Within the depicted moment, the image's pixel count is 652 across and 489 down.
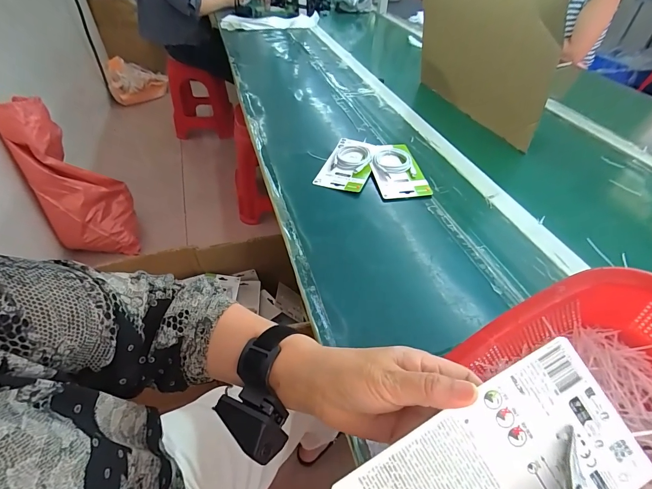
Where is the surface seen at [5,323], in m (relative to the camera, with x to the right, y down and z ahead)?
(-0.186, 0.046, 0.191)

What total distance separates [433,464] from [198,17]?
83.83 inches

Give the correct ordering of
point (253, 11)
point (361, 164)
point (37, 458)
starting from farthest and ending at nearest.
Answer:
1. point (253, 11)
2. point (361, 164)
3. point (37, 458)

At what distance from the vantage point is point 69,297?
252mm

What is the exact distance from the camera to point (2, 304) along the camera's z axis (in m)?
0.191

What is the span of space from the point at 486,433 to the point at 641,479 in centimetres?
9.8

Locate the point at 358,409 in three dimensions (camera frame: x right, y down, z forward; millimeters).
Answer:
(23, 117, 233)

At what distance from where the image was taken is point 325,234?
0.565 meters

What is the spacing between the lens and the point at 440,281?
0.495 m

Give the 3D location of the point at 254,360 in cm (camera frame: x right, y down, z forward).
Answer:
(-6.0, 9.7, 27.5)

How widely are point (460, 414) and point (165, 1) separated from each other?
215.7 cm

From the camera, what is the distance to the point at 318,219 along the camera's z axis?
599 mm

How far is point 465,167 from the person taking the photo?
0.717 m

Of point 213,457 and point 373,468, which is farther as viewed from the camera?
point 213,457

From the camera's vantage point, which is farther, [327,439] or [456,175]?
[327,439]

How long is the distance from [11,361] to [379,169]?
0.618 metres

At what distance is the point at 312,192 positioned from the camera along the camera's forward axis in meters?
0.658

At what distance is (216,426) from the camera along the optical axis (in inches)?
20.19

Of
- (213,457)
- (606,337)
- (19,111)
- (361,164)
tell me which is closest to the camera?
(606,337)

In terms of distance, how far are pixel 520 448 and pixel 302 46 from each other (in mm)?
1478

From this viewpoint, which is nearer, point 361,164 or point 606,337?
point 606,337

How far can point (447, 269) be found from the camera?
0.517 meters

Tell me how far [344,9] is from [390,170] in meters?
1.521
